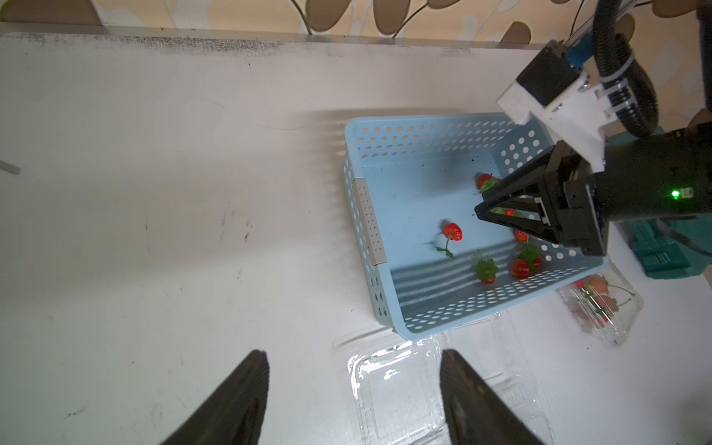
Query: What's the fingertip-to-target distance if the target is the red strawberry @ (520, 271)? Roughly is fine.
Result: 33 cm
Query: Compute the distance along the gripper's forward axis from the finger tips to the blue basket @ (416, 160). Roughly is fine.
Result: 31 cm
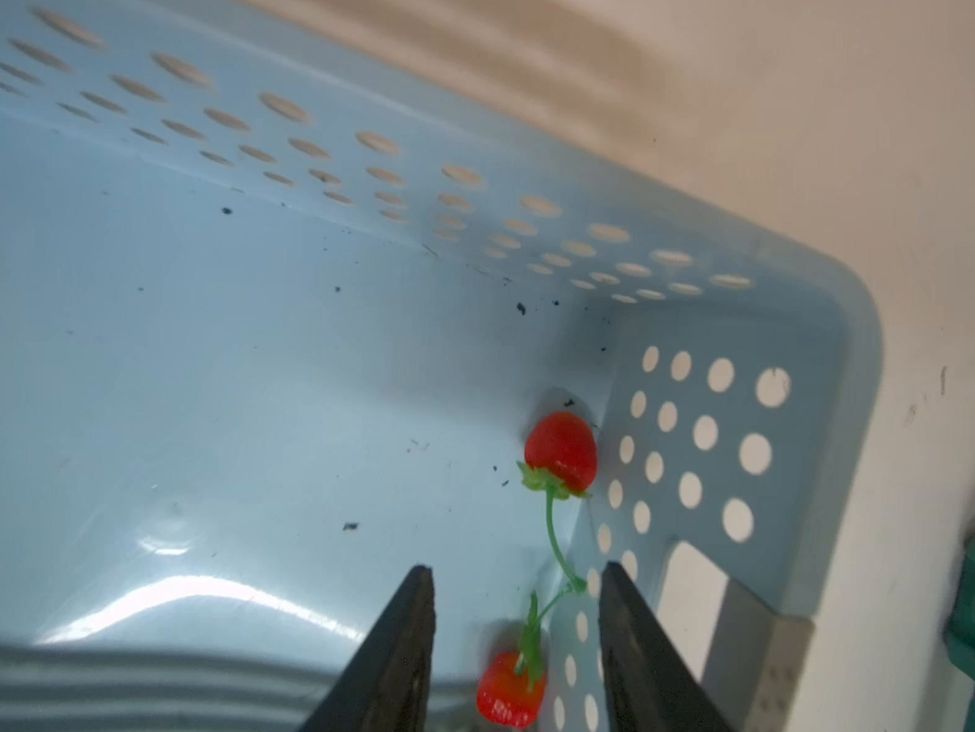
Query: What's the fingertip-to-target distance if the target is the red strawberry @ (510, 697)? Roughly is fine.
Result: 8 cm
